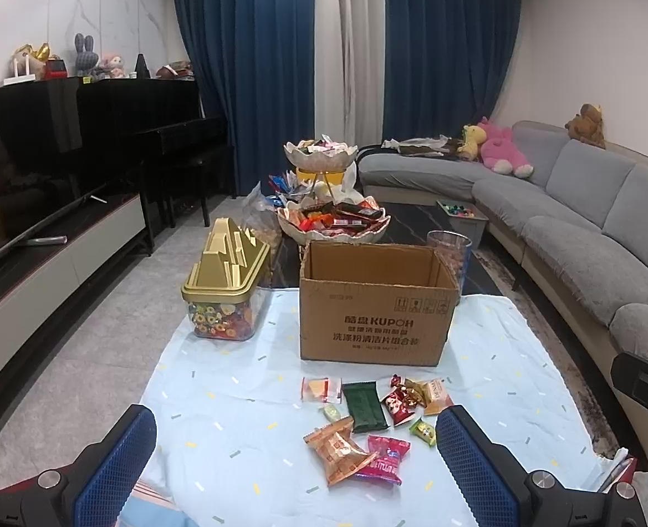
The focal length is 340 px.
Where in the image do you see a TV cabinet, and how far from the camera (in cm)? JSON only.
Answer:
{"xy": [23, 289], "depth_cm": 85.6}

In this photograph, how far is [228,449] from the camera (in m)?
0.379

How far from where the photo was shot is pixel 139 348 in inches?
44.55

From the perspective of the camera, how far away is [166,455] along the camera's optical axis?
358 millimetres

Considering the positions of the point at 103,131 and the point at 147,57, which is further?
the point at 147,57

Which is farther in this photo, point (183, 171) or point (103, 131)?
point (183, 171)

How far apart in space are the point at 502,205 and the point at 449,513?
1683 mm

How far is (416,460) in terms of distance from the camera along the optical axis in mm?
372

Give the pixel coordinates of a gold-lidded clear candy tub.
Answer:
[225, 289]

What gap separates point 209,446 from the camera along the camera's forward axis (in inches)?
14.93

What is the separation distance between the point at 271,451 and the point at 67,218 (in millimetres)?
1635

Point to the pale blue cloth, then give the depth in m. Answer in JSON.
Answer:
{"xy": [245, 494], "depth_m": 0.322}

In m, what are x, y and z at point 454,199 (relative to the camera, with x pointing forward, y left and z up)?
(2.106, -0.858, 0.437)

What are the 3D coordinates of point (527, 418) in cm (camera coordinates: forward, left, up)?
(41.9, -32.3, -22.4)

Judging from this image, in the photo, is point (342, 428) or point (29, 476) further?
point (29, 476)

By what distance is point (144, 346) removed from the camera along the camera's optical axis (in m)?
1.146

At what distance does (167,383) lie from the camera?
474mm

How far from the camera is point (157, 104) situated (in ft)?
6.607

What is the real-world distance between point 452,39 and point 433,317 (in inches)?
114.02

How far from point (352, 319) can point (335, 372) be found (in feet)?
0.310
